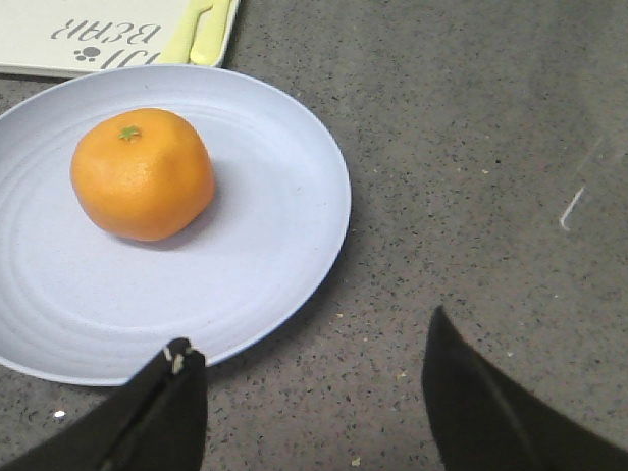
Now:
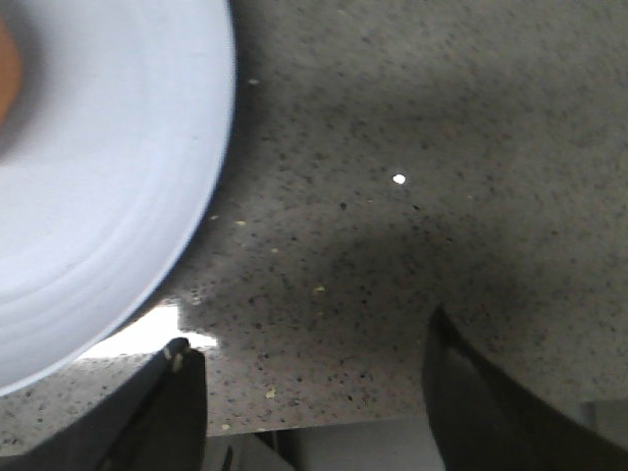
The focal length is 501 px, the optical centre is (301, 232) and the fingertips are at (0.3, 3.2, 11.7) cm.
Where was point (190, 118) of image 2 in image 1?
[314, 236]
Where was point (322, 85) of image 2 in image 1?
[402, 237]
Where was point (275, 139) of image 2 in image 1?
[368, 265]
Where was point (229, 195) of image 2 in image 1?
[332, 296]
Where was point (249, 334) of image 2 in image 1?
[340, 404]
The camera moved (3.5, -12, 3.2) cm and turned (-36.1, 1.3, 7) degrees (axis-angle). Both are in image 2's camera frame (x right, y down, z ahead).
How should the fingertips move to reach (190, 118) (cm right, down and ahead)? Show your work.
In image 1: (314, 236)
Lens distortion: small
Corrected for the turn = (314, 236) rotated by (36.1, -1.3, -7) degrees = (281, -128)
Shift in y = -128 - 118 = -246 px
Pixels from centre = -128 - 232 = -360 px
Depth = (focal length * move down - pixels from centre * move ahead) / shift = (501 * (-12) - (-360) * 3.2) / (-246) = (-6012 - (-1152)) / (-246) = -4860 / (-246) = 19.8 cm
Right of the camera = (x - centre x) * depth / focal length = (190 - 301) * 19.8 / 501 = -4.4 cm
Down from the camera = (y - centre y) * depth / focal length = (118 - 232) * 19.8 / 501 = -4.5 cm
Offset = (right, down, depth) - fingertips = (-4.4, -4.5, 19.8) - (0.3, 3.2, 11.7) = (-4.7, -7.7, 8.1) cm
Between the fingers? no
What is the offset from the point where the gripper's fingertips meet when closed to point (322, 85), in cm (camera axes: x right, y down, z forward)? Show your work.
In image 1: (402, 237)
Lens distortion: small
Corrected for the turn = (402, 237) rotated by (36.1, -1.3, -7) degrees = (389, -140)
Shift in y = -140 - 85 = -225 px
Pixels from centre = -140 - 232 = -372 px
Depth = (focal length * move down - pixels from centre * move ahead) / shift = (501 * (-12) - (-372) * 3.2) / (-225) = (-6012 - (-1190.4)) / (-225) = -4821.6 / (-225) = 21.4 cm
Right of the camera = (x - centre x) * depth / focal length = (322 - 301) * 21.4 / 501 = 0.9 cm
Down from the camera = (y - centre y) * depth / focal length = (85 - 232) * 21.4 / 501 = -6.3 cm
Offset = (right, down, depth) - fingertips = (0.9, -6.3, 21.4) - (0.3, 3.2, 11.7) = (0.6, -9.5, 9.7) cm
Between the fingers? no
